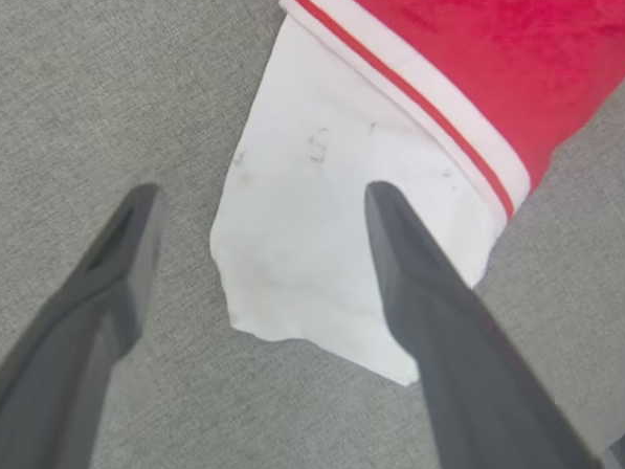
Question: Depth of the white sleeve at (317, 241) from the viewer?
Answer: 20.6 cm, roughly.

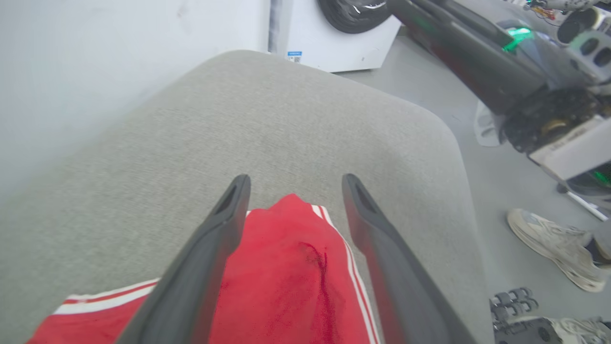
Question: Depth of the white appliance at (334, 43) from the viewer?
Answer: 130.2 cm, roughly.

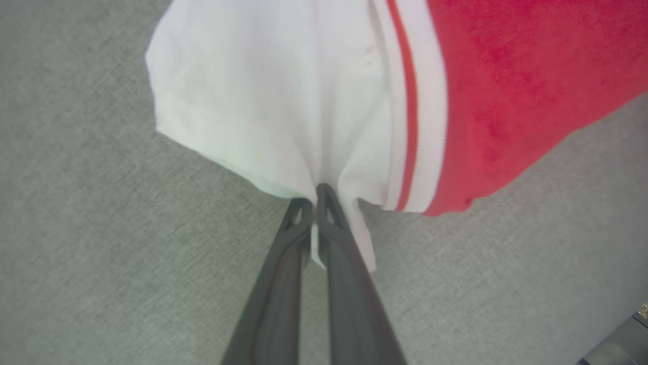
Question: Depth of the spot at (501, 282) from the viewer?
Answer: 13.1 cm, roughly.

